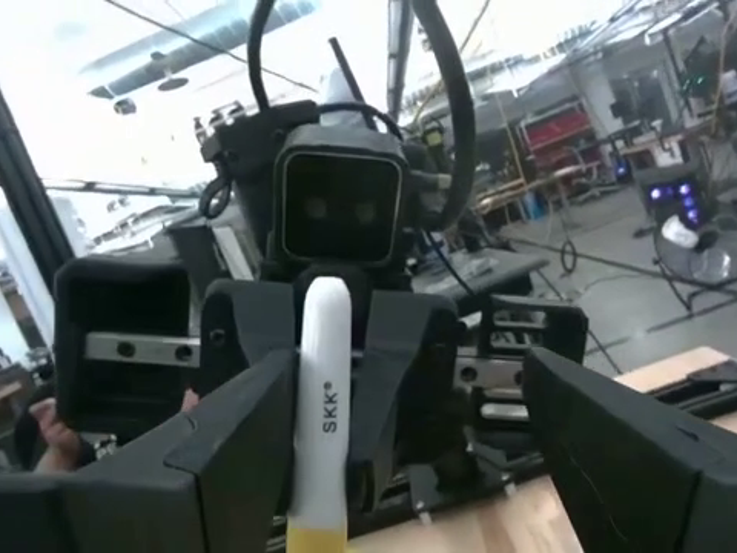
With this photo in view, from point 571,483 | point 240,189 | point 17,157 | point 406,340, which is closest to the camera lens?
point 571,483

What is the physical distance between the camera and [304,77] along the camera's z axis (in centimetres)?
389.3

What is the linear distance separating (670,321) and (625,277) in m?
1.027

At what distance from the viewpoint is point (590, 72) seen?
4.252 meters

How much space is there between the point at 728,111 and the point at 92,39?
4670 millimetres

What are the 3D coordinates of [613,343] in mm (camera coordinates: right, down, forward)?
(1404, 383, 2871)

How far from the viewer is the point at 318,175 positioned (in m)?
0.181

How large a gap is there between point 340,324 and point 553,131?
15.609ft

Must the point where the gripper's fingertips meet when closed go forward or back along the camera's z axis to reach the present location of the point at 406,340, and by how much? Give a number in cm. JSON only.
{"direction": "forward", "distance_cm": 4.3}

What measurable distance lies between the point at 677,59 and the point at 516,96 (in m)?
1.270

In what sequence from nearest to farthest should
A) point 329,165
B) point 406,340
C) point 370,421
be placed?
point 370,421 < point 406,340 < point 329,165

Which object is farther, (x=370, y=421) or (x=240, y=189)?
(x=240, y=189)

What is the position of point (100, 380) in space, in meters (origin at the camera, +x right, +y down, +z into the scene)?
(-0.097, 0.037, 0.178)

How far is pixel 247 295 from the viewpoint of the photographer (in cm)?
15.9

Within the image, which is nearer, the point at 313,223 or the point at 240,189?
the point at 313,223

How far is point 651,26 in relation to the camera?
4.091 metres

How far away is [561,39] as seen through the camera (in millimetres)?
4247

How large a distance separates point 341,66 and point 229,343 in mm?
833

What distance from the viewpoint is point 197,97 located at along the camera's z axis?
4.042m

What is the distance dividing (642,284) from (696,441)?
3952 millimetres

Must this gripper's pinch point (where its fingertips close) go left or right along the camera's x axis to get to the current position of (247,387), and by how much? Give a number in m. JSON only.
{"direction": "left", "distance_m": 0.029}

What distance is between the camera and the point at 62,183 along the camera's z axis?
3.908 m

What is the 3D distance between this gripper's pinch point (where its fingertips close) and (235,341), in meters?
0.071

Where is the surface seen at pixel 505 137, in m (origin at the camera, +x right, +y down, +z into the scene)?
(1.215, -1.231, 4.437)

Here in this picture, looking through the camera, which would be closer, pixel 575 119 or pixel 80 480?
pixel 80 480

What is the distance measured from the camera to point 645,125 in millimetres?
4214

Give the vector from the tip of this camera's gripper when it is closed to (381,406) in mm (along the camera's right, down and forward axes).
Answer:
(-6, 13, 14)
